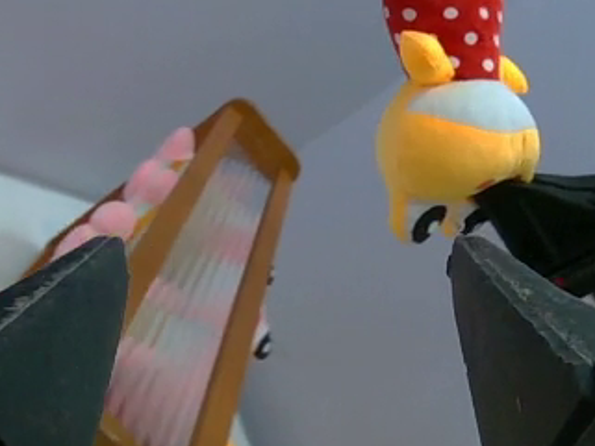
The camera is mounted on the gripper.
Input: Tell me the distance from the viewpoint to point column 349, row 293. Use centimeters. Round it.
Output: 100 cm.
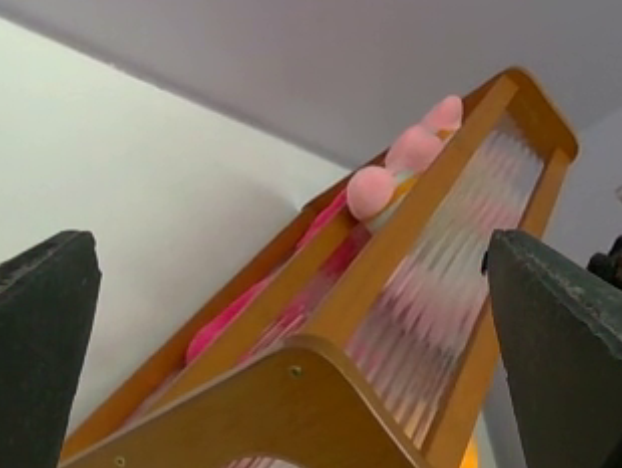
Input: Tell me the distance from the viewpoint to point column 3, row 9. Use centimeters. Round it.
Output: 70 cm.
